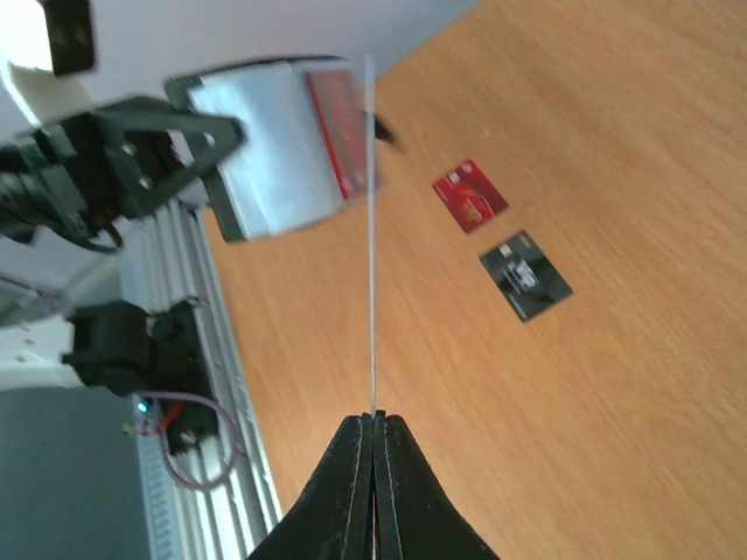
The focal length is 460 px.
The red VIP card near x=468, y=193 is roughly five centimetres across.
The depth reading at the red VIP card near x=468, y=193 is fifty-one centimetres.
